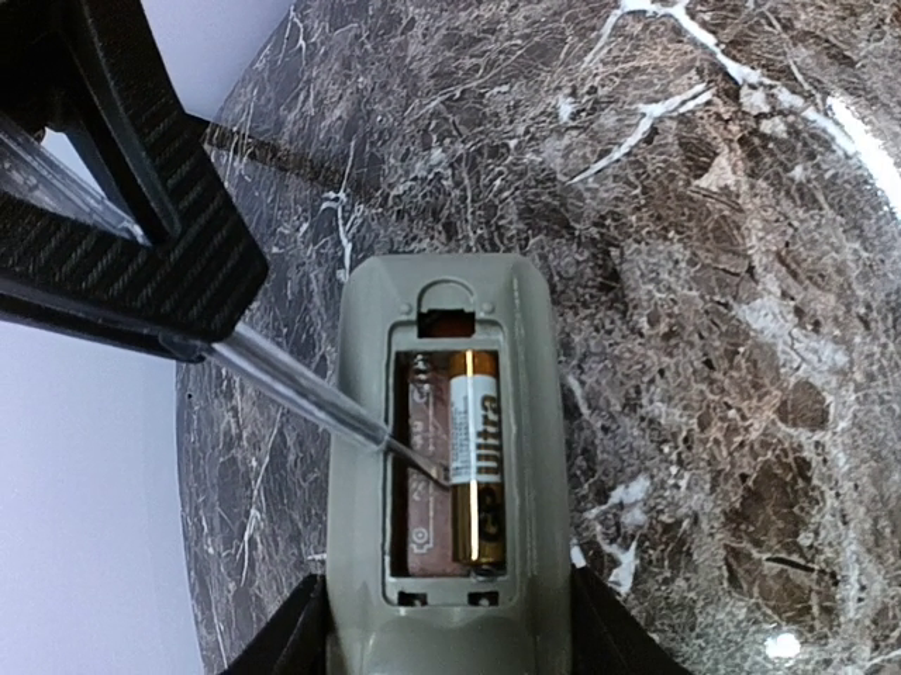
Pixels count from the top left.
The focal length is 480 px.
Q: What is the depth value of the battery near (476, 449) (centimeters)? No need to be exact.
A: 9 centimeters
